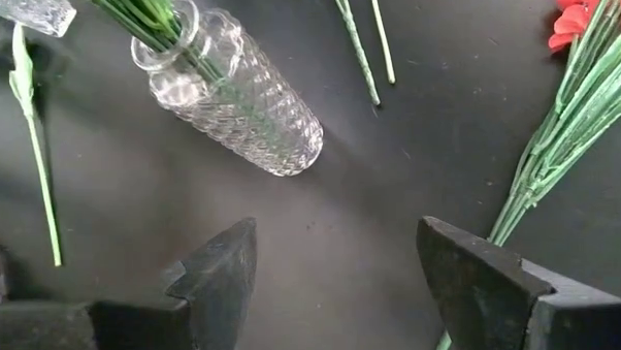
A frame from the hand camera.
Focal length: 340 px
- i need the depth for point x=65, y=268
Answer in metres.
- 0.305 m
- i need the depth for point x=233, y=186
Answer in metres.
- 0.263 m
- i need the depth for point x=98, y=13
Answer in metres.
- 0.395 m
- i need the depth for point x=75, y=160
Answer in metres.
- 0.339 m
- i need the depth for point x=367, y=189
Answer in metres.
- 0.225 m
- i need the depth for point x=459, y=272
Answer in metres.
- 0.080 m
